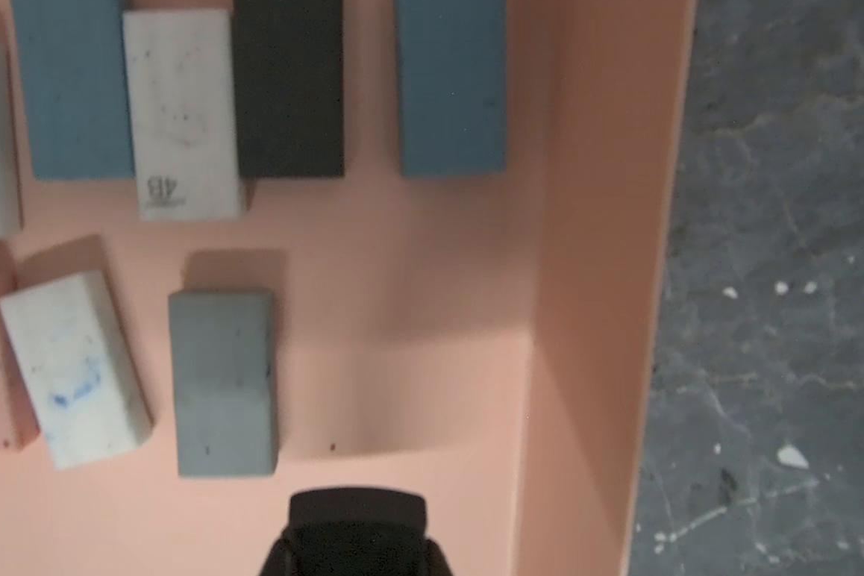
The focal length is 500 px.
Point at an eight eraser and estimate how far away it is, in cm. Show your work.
Location: (74, 77)
Edges: (19, 73), (125, 71)
Span in the image = √((125 − 19)² + (73 − 71)²) = 106 px
Physical span ≈ 2.4 cm
Depth = focal length × physical span / span in the image = 500 × 2.4 / 106 = 11.3 cm
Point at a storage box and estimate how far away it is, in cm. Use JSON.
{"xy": [136, 565], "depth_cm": 14.9}
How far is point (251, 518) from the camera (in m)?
0.146
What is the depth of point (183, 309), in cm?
12.5
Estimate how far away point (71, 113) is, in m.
0.118
